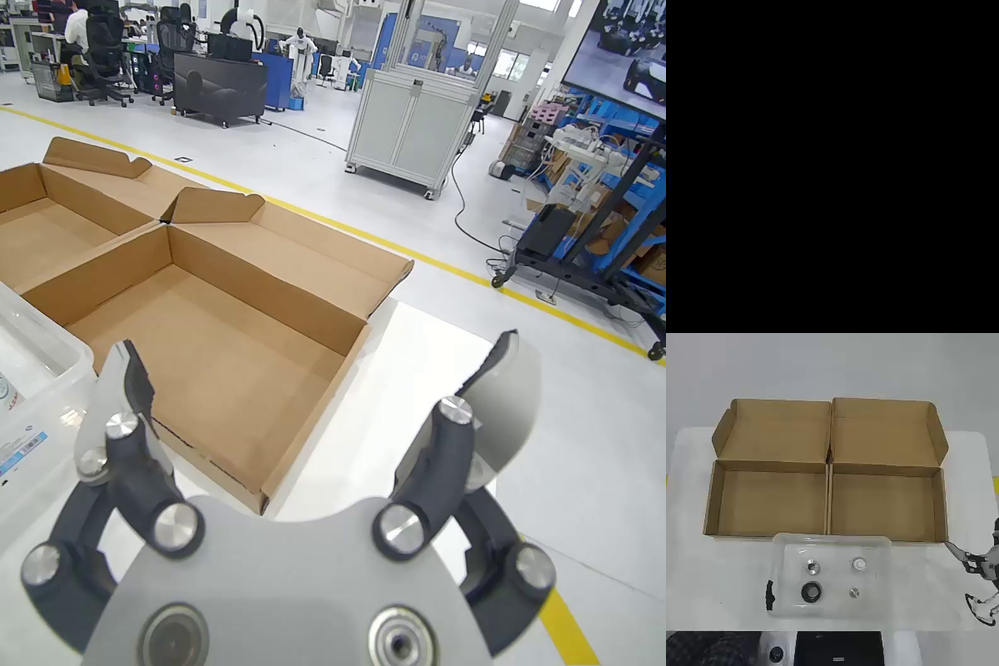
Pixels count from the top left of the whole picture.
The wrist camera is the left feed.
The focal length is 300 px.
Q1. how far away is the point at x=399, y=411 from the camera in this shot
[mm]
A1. Looks like 375mm.

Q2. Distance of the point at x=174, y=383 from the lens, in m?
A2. Its depth is about 0.321m.

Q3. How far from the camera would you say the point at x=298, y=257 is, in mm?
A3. Roughly 489mm from the viewpoint.

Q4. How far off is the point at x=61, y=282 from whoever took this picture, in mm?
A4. Estimated at 305mm.

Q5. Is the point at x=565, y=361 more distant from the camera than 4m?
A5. No.

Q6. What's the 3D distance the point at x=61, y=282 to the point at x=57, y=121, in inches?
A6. Roughly 144.8in.

